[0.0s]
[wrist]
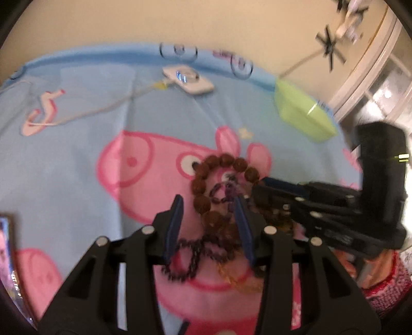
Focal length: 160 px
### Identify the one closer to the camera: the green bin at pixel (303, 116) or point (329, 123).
the green bin at pixel (303, 116)

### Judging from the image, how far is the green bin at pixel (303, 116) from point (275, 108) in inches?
3.3 inches

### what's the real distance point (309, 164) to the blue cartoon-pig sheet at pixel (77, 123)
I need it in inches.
14.5 inches

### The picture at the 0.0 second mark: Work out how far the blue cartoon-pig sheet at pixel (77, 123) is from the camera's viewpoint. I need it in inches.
5.6 inches

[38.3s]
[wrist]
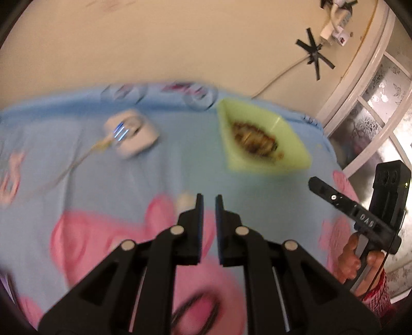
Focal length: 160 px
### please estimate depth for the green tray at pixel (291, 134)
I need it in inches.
12.4 inches

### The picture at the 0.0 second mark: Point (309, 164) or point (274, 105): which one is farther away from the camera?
point (274, 105)

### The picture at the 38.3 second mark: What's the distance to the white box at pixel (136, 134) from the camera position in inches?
8.8 inches

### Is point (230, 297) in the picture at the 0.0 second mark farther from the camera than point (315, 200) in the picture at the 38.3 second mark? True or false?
false

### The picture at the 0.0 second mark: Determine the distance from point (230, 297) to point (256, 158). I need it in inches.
6.7 inches

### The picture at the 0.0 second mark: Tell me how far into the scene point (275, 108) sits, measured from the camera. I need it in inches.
12.8 inches

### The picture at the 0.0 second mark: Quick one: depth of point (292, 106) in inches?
10.2 inches

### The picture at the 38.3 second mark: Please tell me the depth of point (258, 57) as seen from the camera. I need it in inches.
11.8 inches

